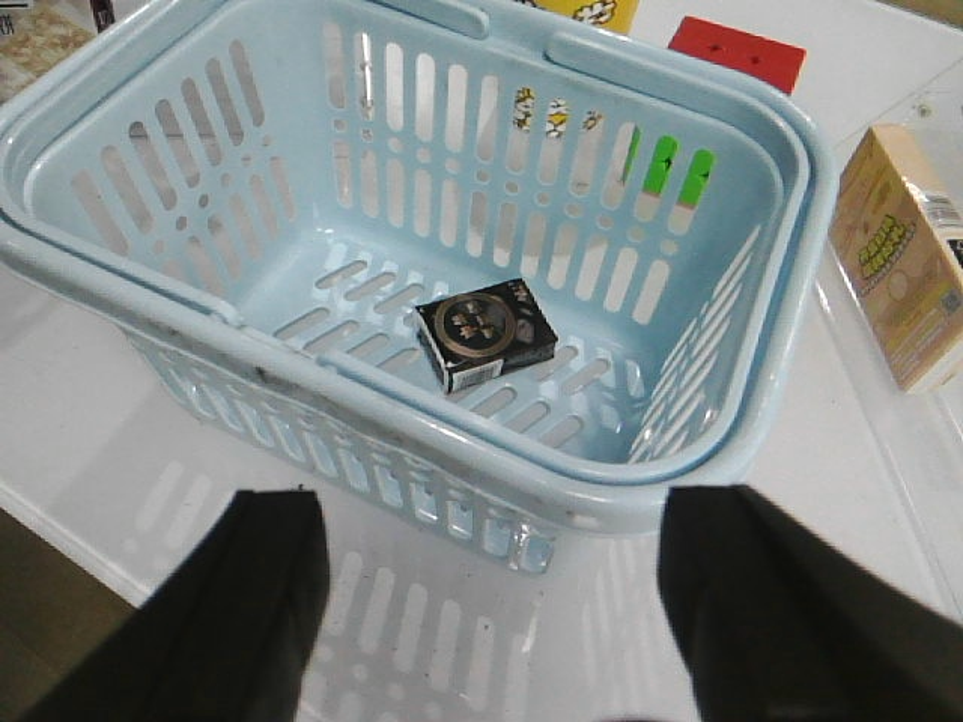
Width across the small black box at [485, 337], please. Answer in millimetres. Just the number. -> 74
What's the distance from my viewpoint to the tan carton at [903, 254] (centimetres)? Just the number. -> 45.3
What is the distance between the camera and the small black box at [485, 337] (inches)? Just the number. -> 17.2
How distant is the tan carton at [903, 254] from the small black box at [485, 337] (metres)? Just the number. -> 0.259
